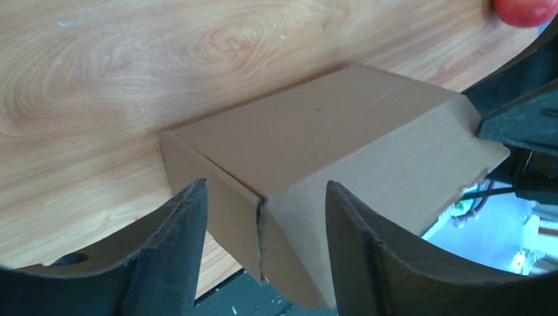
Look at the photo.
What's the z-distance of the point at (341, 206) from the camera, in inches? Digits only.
4.6
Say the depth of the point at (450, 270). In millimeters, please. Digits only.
67
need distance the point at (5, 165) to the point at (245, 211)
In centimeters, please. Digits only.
12.2
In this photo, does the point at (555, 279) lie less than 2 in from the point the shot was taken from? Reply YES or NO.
YES
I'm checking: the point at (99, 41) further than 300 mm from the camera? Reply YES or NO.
NO
